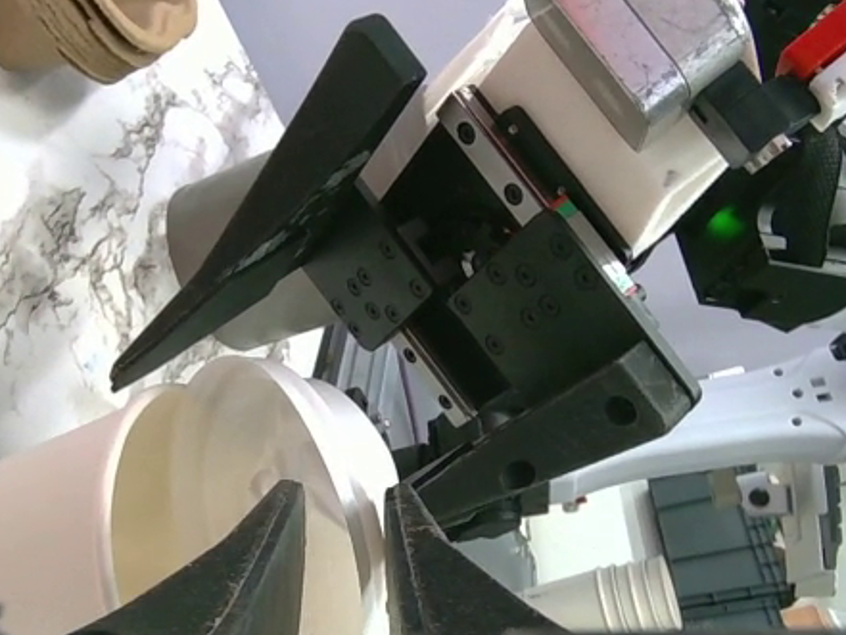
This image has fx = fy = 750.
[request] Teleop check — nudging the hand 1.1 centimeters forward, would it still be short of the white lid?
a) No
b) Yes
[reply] b
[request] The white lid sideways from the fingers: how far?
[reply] left 1.9 centimeters
